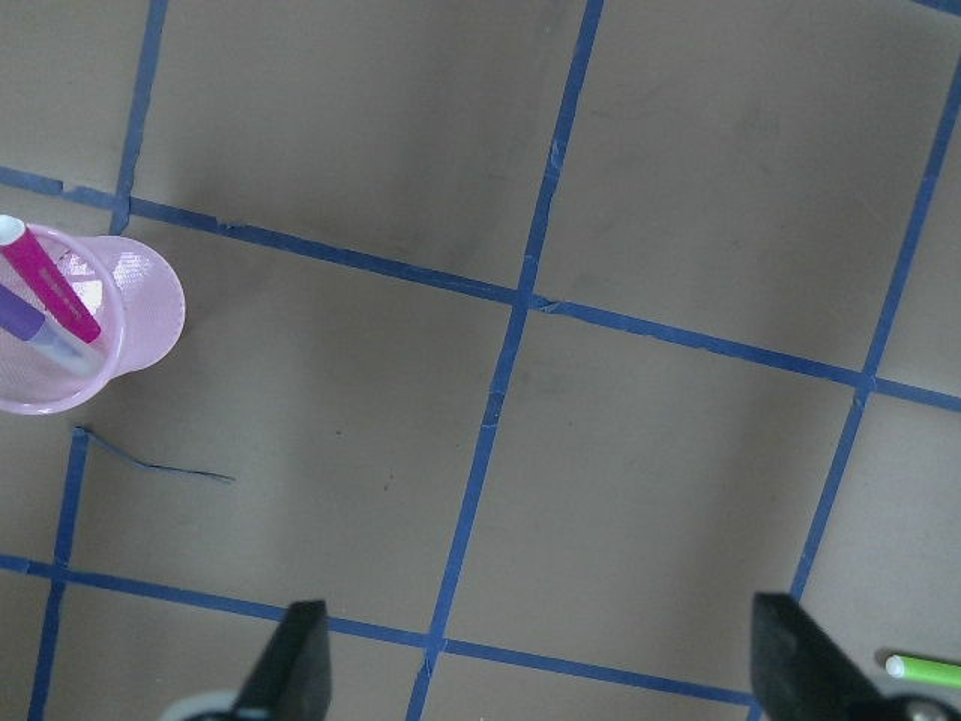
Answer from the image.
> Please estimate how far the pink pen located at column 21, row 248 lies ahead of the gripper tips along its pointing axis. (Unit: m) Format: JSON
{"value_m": 0.157}
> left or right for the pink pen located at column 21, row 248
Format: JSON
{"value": "left"}
